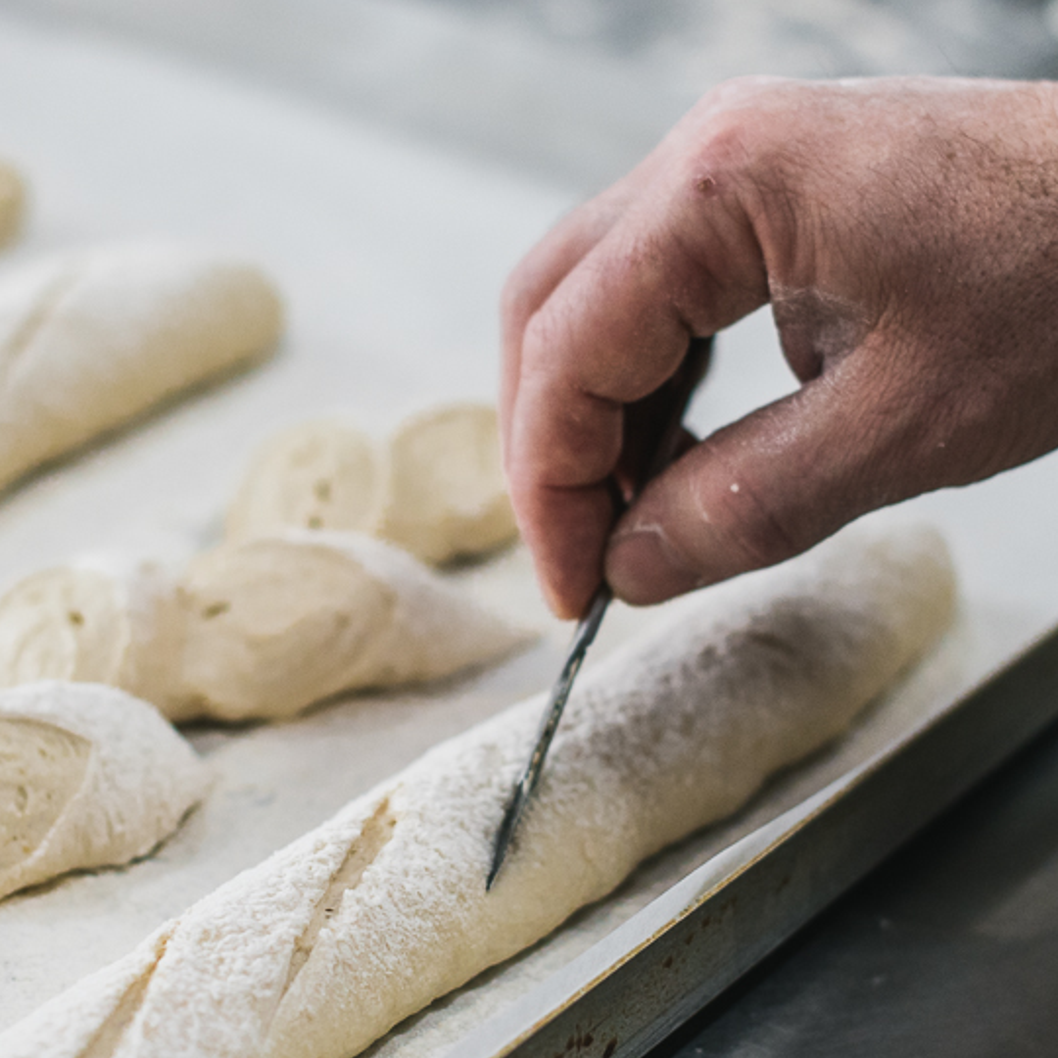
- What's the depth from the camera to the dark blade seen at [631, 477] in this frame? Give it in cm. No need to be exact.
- 52 centimetres.
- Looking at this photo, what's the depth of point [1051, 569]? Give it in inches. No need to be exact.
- 24 inches.
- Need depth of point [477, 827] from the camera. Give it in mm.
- 500 millimetres.
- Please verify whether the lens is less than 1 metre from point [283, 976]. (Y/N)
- Y.
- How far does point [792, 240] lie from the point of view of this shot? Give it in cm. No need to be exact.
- 47 centimetres.
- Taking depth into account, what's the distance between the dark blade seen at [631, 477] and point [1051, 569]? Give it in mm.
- 150 millimetres.
